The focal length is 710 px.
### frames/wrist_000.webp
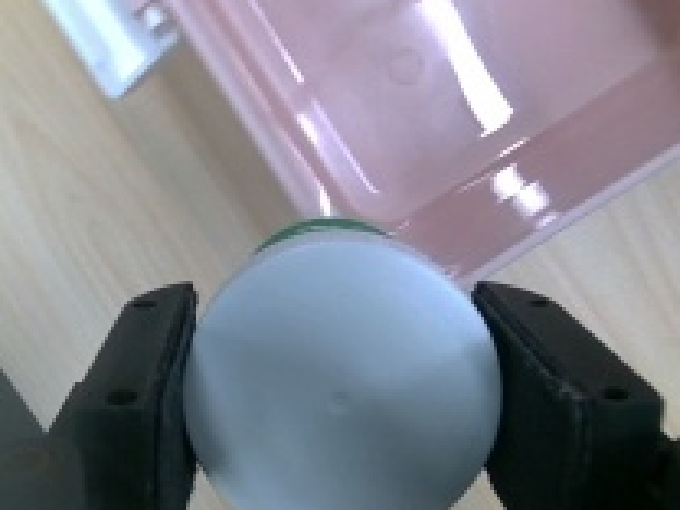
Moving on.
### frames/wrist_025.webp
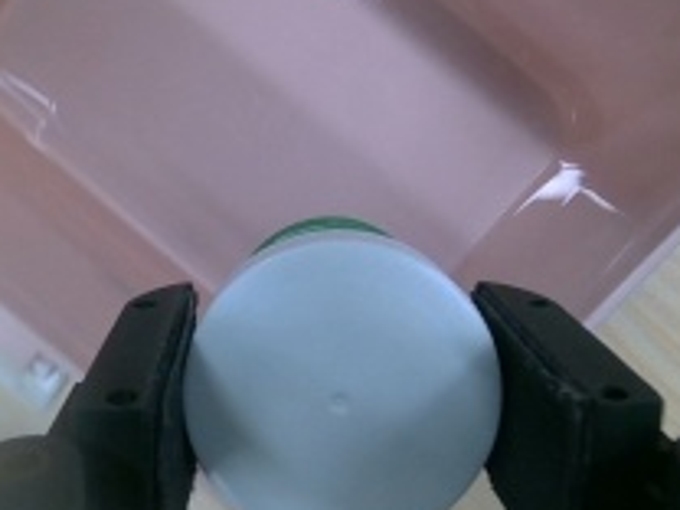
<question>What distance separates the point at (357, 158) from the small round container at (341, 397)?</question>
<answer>8.0 inches</answer>
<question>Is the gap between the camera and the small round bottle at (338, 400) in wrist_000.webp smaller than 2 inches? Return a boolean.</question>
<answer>false</answer>
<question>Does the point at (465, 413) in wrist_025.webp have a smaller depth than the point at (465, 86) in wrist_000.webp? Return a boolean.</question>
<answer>true</answer>
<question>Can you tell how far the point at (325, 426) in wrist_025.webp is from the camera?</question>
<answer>3.4 inches</answer>
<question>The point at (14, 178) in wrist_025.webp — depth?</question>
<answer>9.6 inches</answer>
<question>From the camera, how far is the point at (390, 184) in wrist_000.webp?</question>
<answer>11.4 inches</answer>
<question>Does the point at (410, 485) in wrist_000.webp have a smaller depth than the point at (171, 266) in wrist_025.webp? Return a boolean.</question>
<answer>true</answer>
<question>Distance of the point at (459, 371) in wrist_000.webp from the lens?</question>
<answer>3.4 inches</answer>
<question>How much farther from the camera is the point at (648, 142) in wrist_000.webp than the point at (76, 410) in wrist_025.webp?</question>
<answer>4.4 inches</answer>
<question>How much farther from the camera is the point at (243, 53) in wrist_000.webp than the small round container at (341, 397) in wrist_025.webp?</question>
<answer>7.6 inches</answer>
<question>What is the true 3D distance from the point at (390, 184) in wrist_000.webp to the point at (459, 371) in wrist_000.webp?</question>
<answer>8.2 inches</answer>
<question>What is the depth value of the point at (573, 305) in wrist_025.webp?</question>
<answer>6.9 inches</answer>
